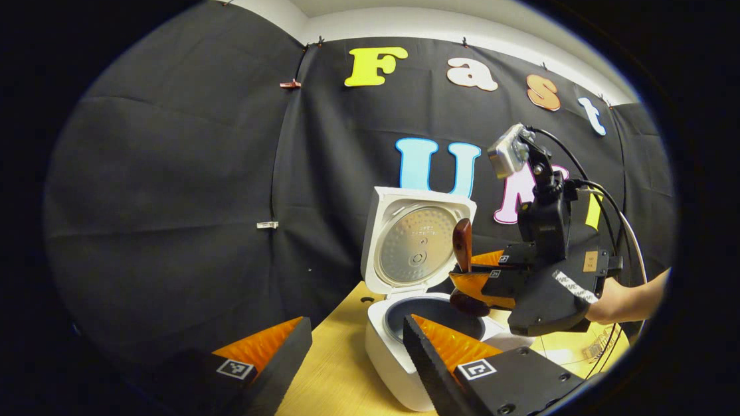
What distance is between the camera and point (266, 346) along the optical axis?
0.083 meters

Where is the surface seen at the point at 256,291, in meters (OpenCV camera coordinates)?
(-0.484, 0.404, 0.752)

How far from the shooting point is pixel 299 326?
4.49 inches

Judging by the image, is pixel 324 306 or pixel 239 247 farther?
pixel 324 306

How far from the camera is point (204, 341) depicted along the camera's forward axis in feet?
1.491

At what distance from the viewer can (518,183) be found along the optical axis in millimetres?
702

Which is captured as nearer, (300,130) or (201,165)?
(201,165)

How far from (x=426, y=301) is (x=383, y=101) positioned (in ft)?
2.793

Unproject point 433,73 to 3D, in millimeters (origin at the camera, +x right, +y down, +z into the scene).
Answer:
(302, -706, 760)

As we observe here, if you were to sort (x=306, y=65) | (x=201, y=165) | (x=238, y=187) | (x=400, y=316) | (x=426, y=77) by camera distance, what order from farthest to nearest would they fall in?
(x=306, y=65), (x=426, y=77), (x=238, y=187), (x=201, y=165), (x=400, y=316)

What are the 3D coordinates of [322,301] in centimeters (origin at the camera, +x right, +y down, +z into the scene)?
(-22.1, 50.4, 90.0)

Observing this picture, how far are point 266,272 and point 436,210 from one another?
30.72 inches

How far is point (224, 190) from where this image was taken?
0.618 meters

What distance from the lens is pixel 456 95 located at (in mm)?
749

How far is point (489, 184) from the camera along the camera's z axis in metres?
0.738

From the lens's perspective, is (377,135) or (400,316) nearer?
(400,316)

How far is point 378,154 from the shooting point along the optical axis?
0.827 meters

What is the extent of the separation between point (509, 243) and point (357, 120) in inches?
33.67

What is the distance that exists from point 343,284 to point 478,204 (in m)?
0.689

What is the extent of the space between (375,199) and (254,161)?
0.624m

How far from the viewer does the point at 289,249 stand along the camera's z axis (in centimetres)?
88.0

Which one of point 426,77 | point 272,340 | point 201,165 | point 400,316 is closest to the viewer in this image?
point 272,340

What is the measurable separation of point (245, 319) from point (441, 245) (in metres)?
0.845
